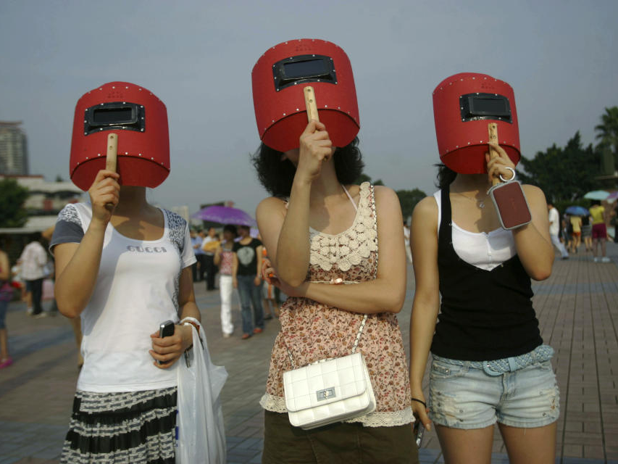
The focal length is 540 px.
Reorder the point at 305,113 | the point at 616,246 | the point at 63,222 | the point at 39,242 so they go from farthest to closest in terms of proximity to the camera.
the point at 616,246, the point at 39,242, the point at 63,222, the point at 305,113

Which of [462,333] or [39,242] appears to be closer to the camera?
[462,333]

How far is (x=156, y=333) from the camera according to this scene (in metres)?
2.11

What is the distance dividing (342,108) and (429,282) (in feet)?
2.86

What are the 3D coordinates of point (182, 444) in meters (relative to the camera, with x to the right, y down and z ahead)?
(-0.49, 0.83, 2.09)

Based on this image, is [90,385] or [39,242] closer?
[90,385]

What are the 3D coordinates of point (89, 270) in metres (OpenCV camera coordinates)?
(-0.77, 0.13, 1.90)

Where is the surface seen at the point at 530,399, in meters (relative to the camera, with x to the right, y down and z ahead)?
(0.87, 0.65, 2.09)

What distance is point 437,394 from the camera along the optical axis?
2.19 meters

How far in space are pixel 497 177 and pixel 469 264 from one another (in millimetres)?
390

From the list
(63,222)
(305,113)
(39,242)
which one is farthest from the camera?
(39,242)

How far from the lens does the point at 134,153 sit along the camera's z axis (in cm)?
196

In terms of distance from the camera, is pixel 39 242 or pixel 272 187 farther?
pixel 39 242

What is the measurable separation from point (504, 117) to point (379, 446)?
1.30 m

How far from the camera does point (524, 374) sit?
2.12 metres

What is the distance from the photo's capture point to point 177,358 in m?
2.14

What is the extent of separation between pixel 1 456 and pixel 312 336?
13.4 feet

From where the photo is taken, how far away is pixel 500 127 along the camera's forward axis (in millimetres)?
2055

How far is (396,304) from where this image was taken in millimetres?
1830

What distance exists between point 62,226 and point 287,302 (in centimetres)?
92

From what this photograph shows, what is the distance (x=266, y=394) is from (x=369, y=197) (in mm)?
824

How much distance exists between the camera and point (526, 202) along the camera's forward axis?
6.43 feet

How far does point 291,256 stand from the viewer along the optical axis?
175 centimetres
